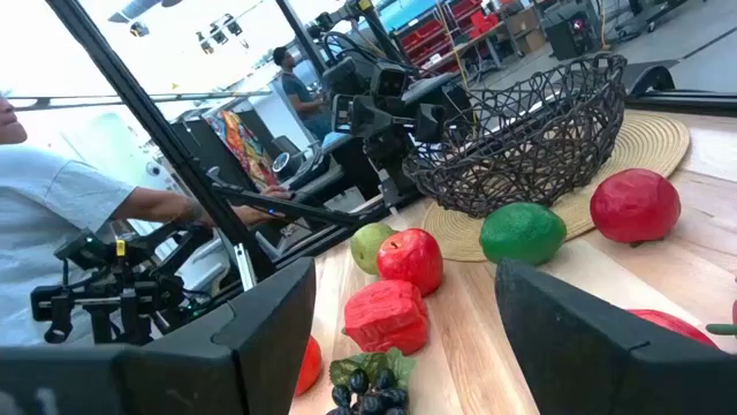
Q: If the red apple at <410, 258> slid into the small red fruit at <636, 201>, which way would the small red fruit at <636, 201> get knocked from the camera's view, right or left? Answer in JSON.
A: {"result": "right"}
Q: Mirror this picture across its vertical midline: is the small red fruit at <636, 201> now right or left of centre? Answer in JSON.
A: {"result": "left"}
